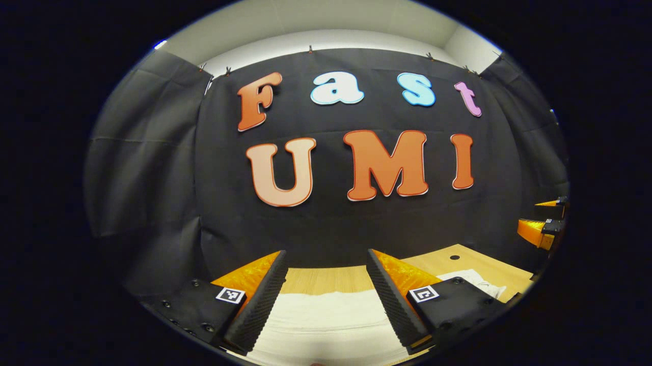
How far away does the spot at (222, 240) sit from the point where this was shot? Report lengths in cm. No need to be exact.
Approx. 71 cm
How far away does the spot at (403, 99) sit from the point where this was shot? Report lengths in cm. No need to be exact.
Approx. 63 cm
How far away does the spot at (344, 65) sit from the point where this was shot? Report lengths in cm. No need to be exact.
Approx. 64 cm
